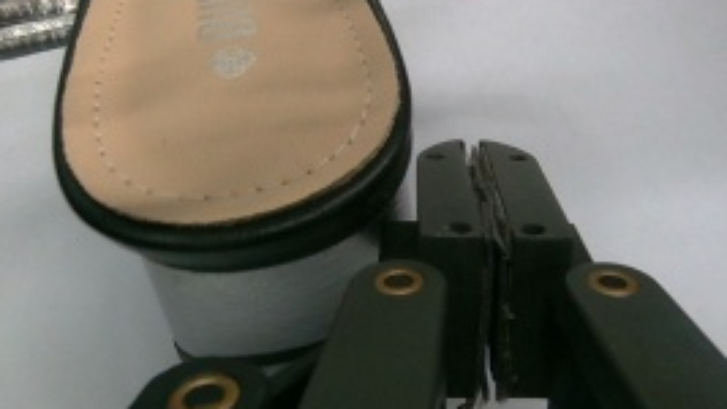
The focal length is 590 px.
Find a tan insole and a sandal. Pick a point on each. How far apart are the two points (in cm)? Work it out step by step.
Tan insole: at (230, 102), depth ≈ 8.7 cm
Sandal: at (230, 143), depth ≈ 8.2 cm
Difference across the image ≈ 0.7 cm
Depth difference = 8.7 − 8.2 = 0.5 cm
Straight-line distance = √(difference across the image² + depth difference²) = √(0.7² + 0.5²) = 0.9 cm
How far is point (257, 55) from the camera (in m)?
0.09
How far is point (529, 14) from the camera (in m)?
0.17
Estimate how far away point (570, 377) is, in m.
0.07
